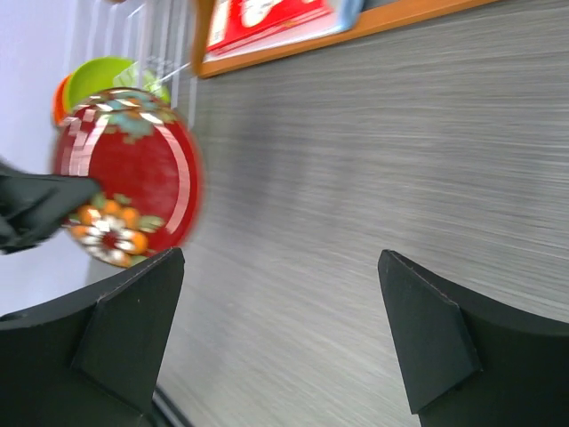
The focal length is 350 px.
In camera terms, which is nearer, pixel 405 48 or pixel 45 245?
pixel 405 48

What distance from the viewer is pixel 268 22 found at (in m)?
0.379

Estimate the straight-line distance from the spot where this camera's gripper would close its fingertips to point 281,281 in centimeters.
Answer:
23.8

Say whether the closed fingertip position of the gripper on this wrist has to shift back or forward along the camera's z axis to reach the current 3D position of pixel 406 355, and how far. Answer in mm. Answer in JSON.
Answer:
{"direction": "back", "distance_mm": 35}

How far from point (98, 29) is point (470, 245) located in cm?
78.1

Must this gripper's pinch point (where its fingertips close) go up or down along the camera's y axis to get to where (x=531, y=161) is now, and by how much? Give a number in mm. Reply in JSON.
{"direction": "up", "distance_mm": 54}

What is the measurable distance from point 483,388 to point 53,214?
1.160 feet

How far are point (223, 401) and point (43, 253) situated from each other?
536 mm

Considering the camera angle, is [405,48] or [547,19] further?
[405,48]

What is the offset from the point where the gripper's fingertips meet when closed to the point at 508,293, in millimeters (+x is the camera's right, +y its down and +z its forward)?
(159, 38, 93)

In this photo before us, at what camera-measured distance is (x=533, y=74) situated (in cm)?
24.5

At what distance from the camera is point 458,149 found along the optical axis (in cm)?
27.3

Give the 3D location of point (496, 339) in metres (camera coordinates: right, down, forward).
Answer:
(0.040, 0.024, 0.066)

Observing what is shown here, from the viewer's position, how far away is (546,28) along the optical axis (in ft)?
0.797

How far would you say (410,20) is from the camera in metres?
0.295

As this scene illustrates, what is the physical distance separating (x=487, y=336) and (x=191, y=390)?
478mm

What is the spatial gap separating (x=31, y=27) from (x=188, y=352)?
2.082 ft

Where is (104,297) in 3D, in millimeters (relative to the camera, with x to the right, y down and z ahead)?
(-46, 21, 87)

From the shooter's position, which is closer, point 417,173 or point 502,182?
point 502,182

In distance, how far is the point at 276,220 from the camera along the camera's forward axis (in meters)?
0.395

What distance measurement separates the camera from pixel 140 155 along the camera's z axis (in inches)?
12.17

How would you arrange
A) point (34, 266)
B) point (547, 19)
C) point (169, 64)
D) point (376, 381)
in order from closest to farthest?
point (547, 19)
point (376, 381)
point (169, 64)
point (34, 266)

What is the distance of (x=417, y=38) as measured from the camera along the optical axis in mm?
305

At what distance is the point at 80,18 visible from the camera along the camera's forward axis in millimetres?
670

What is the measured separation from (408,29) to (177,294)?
30.3 centimetres

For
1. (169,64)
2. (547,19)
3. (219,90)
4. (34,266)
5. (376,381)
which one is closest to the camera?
(547,19)

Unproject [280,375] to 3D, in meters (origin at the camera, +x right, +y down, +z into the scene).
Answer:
(-0.006, 0.173, 0.368)
